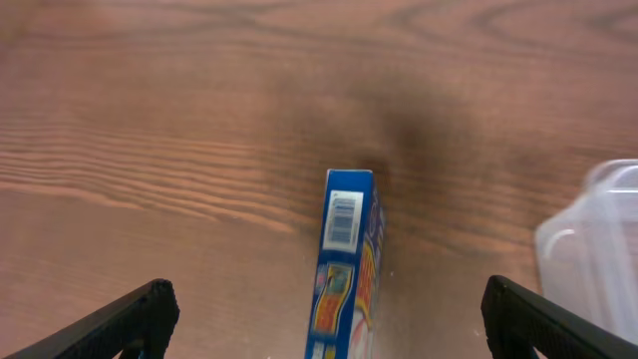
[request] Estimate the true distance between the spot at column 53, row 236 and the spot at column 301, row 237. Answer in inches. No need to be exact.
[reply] 10 inches
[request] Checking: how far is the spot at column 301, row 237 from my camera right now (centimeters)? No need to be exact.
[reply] 29 centimeters
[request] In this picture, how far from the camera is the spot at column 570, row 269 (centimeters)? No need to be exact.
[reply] 24 centimeters
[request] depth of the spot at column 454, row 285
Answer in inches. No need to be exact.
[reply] 10 inches
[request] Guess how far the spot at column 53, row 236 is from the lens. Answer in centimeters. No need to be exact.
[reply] 32 centimeters
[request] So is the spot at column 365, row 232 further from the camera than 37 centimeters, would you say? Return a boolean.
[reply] false
